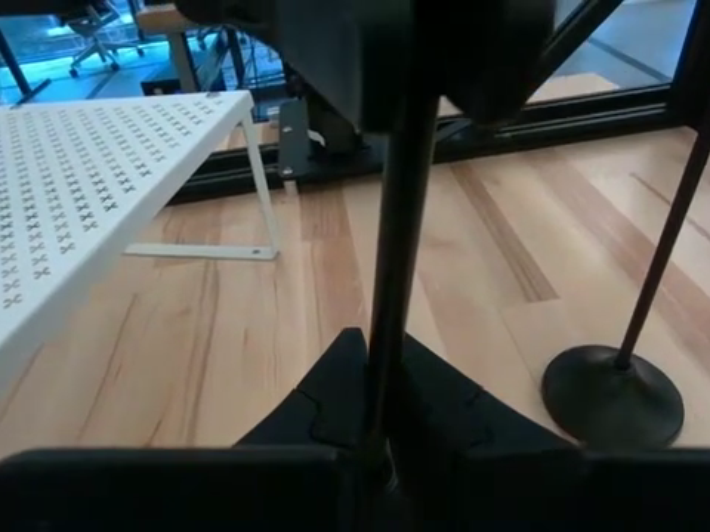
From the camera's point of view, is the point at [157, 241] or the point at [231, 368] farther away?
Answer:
the point at [157, 241]
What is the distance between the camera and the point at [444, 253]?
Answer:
383mm
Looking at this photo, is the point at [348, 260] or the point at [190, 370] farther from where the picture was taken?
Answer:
the point at [348, 260]
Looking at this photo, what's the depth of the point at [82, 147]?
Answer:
283mm
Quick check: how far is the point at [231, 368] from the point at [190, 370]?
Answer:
29mm
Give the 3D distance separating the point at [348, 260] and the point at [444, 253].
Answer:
76mm
